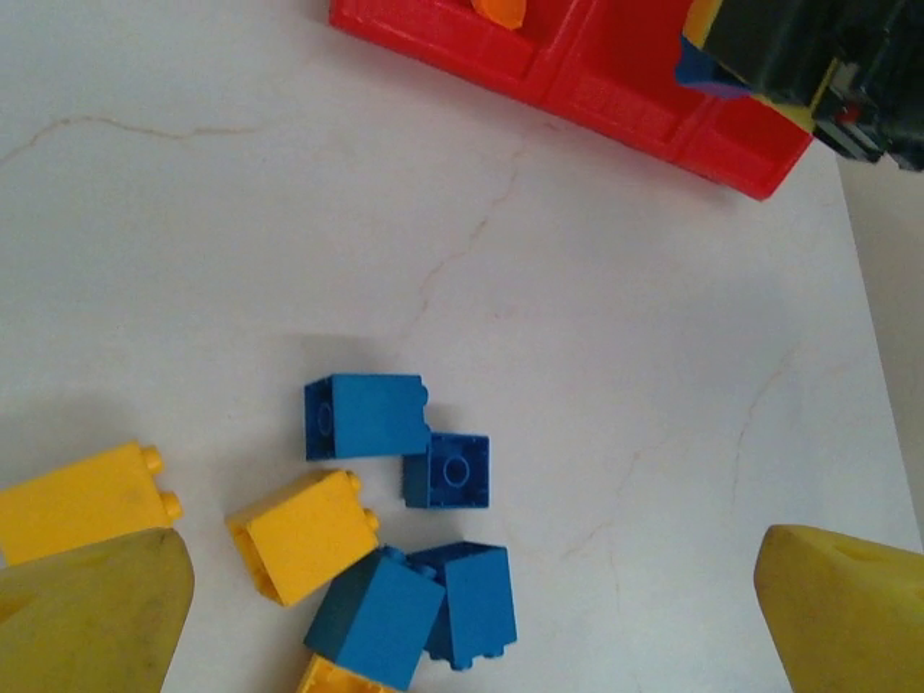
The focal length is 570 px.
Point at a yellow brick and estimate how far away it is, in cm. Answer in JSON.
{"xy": [306, 533], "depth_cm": 19.3}
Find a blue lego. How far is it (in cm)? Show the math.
Location: (361, 415)
Edge pixels: (307, 418), (424, 411)
Size in pixels = sqrt((424 - 307)^2 + (418 - 411)^2) = 117 px
Physical size ≈ 4.7 cm
Distance = focal length * physical size / size in pixels = 570 * 4.7 / 117 = 22.9 cm
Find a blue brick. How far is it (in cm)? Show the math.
Location: (448, 477)
Edge pixels: (403, 471), (488, 471)
Size in pixels = 488 - 403 = 85 px
Physical size ≈ 3.7 cm
Distance = focal length * physical size / size in pixels = 570 * 3.7 / 85 = 24.8 cm
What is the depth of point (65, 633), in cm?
6.8
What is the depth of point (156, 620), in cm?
8.6
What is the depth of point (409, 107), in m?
0.29
